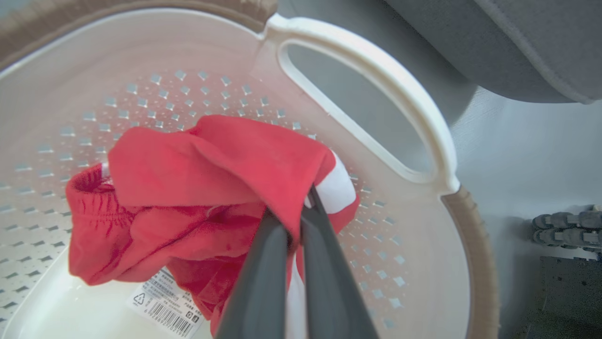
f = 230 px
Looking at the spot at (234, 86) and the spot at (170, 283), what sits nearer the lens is the spot at (234, 86).
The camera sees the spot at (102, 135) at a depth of 6 inches.
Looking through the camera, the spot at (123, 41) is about 4 inches away.
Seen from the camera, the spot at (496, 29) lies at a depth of 8 inches.
